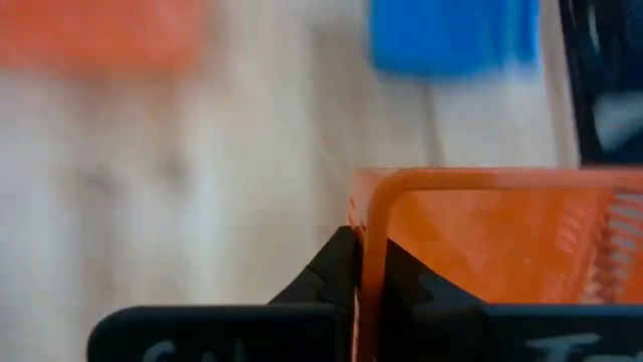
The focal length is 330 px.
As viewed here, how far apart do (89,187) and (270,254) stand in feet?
0.440

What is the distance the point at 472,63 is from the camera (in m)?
0.276

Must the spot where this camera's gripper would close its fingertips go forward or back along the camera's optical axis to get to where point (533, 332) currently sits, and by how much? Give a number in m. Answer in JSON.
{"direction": "back", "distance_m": 0.074}

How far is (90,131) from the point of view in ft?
0.739

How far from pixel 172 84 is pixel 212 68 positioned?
0.031 metres

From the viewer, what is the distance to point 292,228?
9.75 inches

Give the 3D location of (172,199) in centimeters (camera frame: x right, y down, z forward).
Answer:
(-10.9, 1.1, 23.3)

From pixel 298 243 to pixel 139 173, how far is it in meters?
0.125

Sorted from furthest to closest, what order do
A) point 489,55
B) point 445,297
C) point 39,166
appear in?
point 489,55, point 39,166, point 445,297

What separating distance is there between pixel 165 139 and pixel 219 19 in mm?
101

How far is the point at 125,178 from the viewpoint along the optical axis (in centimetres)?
22.7

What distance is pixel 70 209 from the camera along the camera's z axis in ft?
0.728

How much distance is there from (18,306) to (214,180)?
152 mm

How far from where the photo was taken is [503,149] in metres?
0.277

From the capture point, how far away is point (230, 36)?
249 millimetres

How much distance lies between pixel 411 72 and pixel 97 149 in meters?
0.244

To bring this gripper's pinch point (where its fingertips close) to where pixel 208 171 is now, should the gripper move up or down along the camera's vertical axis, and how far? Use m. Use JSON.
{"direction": "up", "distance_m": 0.028}

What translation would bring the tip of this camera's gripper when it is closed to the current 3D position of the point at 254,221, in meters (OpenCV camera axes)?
(-0.062, 0.009, 0.134)

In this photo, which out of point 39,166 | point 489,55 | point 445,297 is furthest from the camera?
point 489,55

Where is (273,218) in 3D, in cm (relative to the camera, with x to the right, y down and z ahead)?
(-3.8, 2.6, 24.6)

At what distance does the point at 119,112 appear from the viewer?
0.752ft

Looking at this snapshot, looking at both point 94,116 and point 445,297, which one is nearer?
point 445,297

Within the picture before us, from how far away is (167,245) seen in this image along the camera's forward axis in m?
0.232

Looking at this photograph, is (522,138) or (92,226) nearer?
(92,226)

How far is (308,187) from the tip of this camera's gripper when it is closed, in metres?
0.145

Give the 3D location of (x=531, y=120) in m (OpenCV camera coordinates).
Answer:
(0.182, -0.056, 0.283)

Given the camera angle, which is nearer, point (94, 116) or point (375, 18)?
point (94, 116)
